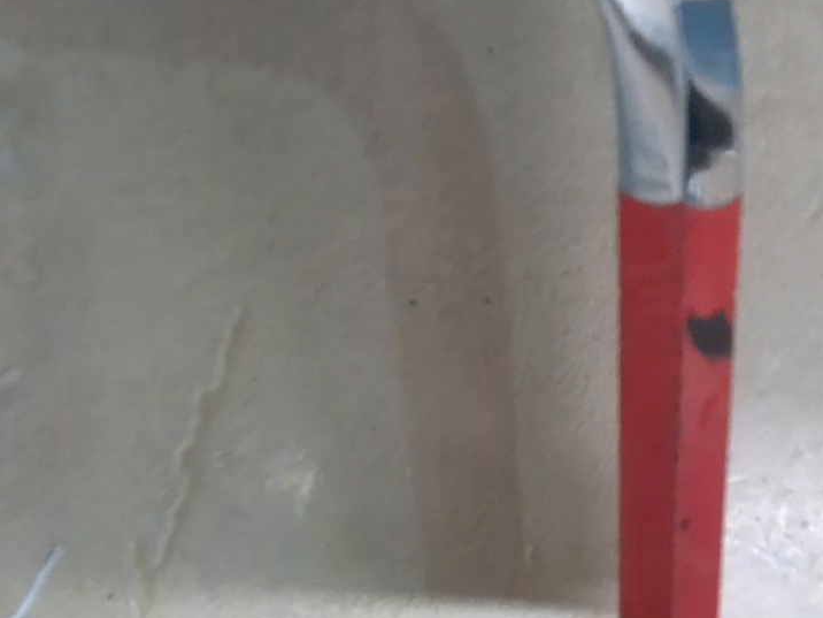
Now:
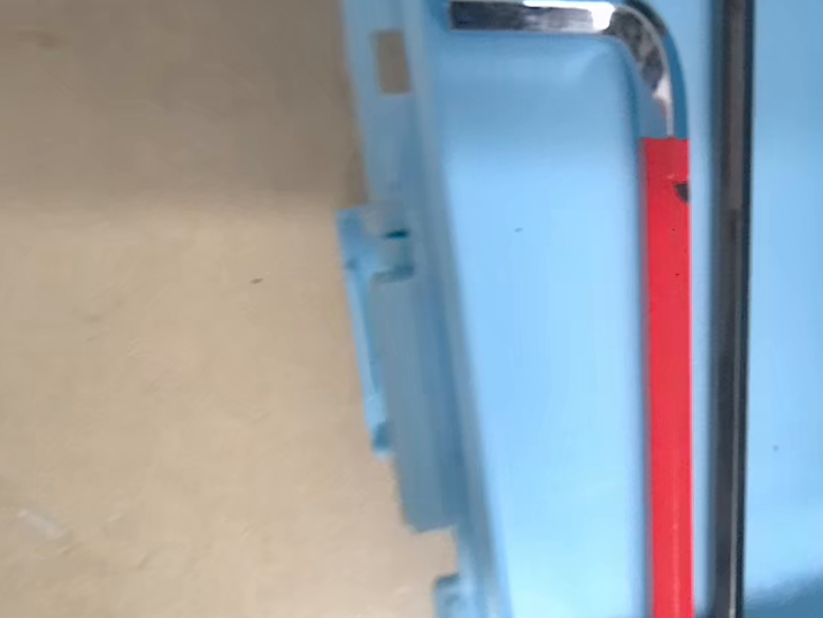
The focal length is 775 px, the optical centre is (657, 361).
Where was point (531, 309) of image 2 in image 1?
out of view
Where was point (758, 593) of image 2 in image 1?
out of view
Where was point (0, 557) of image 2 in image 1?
out of view
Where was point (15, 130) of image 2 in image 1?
out of view
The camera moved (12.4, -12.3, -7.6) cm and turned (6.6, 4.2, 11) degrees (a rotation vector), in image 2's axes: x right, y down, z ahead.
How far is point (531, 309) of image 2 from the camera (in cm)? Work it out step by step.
Same point in image 1: out of view, so can't triangulate
Depth ≈ 17.5 cm
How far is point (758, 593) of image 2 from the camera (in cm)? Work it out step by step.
Same point in image 1: out of view, so can't triangulate
Depth ≈ 20.5 cm
